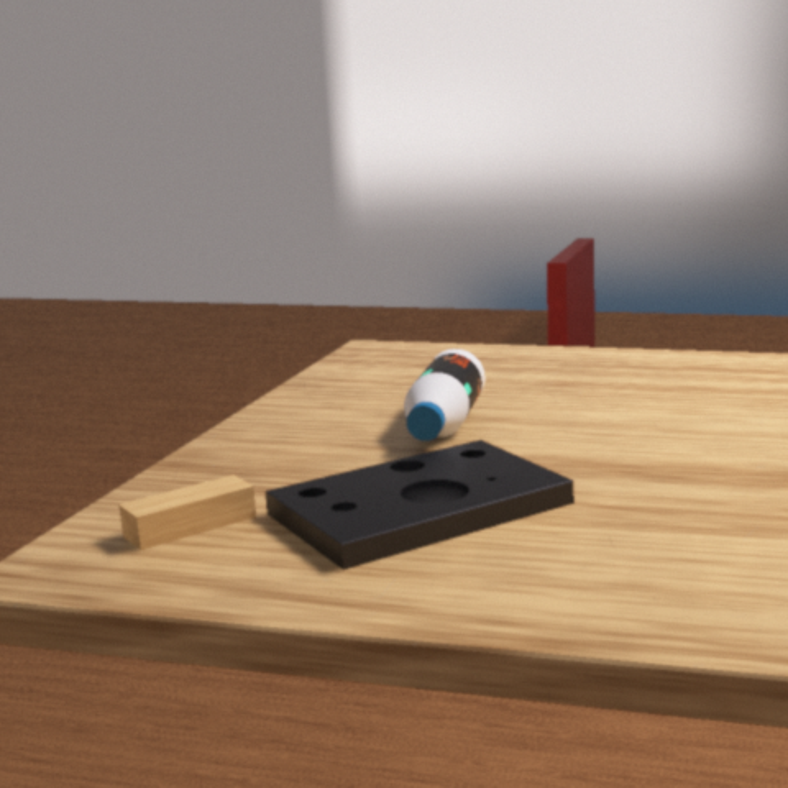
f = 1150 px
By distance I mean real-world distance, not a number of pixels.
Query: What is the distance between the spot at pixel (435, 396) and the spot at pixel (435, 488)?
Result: 5.4 inches
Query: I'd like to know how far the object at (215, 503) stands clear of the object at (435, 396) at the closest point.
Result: 6.2 inches
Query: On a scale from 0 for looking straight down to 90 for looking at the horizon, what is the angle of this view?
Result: 74°
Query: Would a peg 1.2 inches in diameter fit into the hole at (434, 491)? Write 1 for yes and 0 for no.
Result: 1
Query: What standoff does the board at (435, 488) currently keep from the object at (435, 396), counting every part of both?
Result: 1.2 inches
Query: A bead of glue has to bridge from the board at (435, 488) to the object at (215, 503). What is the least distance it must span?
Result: 0.3 inches
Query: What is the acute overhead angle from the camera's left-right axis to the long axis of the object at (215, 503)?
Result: 34°
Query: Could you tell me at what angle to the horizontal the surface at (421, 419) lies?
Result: 89°
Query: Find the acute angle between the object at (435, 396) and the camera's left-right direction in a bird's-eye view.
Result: 76°
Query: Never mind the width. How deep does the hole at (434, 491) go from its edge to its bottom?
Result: 0.2 inches
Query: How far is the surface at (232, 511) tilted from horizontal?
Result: 90°
